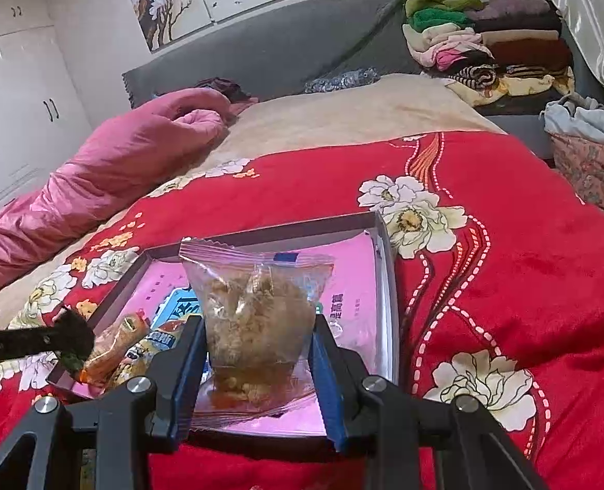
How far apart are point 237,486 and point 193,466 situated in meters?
0.03

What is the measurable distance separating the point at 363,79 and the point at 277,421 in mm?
1692

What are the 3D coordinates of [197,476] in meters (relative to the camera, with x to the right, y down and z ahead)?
(-0.059, 0.147, 0.153)

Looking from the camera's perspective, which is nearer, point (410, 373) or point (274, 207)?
point (410, 373)

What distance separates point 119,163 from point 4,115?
2161mm

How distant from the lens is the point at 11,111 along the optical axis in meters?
1.58

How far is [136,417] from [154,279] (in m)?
0.34

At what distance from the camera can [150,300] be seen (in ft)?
1.10

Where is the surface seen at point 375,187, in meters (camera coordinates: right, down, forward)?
(0.103, -0.078, 0.429)

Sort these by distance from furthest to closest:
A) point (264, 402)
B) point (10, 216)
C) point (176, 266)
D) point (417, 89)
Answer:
point (417, 89), point (10, 216), point (176, 266), point (264, 402)

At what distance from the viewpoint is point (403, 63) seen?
1641 mm

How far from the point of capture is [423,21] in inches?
49.96

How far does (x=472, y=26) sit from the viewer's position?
45.43 inches

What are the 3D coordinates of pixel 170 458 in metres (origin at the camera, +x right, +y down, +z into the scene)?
(-0.082, 0.144, 0.163)

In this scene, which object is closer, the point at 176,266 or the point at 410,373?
the point at 410,373

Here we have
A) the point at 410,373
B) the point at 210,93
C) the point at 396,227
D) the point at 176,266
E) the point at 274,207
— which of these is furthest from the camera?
the point at 210,93

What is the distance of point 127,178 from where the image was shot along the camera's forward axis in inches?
29.97

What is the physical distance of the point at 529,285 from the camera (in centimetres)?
19.8

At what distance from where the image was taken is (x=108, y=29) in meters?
1.88

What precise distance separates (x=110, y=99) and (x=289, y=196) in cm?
270.0

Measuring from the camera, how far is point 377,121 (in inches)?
30.82

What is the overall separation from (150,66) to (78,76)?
38.17 inches

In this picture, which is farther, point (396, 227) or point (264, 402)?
point (396, 227)
